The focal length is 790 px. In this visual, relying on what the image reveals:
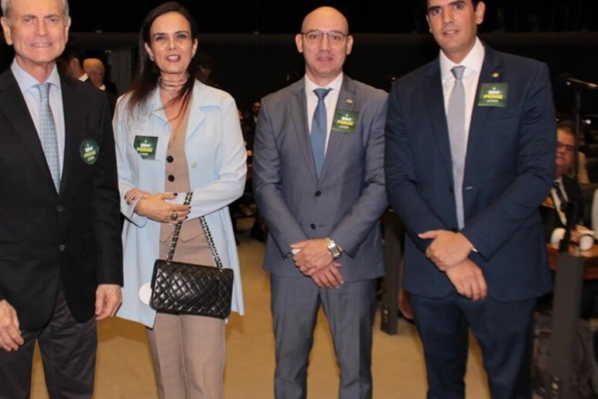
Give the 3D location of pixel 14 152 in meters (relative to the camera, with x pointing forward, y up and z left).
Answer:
(2.24, 0.13, 0.81)

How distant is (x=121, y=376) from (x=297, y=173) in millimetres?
1791

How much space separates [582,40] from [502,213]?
12332 millimetres

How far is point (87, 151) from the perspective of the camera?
2.42 m

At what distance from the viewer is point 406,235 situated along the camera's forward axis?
2794mm

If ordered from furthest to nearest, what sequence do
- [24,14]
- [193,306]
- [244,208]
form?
[244,208] → [193,306] → [24,14]

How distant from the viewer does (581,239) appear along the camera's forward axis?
377cm

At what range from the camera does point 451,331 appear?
2.70 metres

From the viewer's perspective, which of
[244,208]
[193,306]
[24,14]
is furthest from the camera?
[244,208]

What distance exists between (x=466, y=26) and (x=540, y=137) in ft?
1.39

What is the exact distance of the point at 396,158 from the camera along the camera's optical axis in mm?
2728

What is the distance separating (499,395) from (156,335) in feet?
4.03

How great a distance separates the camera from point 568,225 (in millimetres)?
3743

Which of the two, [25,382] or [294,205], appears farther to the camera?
[294,205]

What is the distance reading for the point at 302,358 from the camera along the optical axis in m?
3.04

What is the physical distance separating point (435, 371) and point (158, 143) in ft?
4.10

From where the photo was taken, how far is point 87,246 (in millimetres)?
2471

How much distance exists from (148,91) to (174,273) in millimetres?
675

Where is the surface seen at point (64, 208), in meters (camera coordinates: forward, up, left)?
(2.35, -0.03, 0.70)

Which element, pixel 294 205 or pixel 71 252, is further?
pixel 294 205

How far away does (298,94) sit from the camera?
301cm

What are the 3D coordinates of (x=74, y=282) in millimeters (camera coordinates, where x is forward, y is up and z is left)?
(2425, -256, 694)
